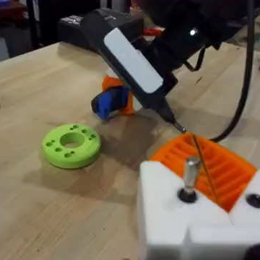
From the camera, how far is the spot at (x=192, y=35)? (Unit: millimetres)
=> 352 millimetres
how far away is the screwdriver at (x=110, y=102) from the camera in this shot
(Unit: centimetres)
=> 46.6 centimetres
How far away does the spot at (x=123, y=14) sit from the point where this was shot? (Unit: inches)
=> 33.4 inches
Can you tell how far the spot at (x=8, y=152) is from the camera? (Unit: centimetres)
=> 40.1 centimetres
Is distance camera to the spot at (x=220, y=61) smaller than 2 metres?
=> yes
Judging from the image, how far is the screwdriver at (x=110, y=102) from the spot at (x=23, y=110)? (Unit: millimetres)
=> 168 millimetres
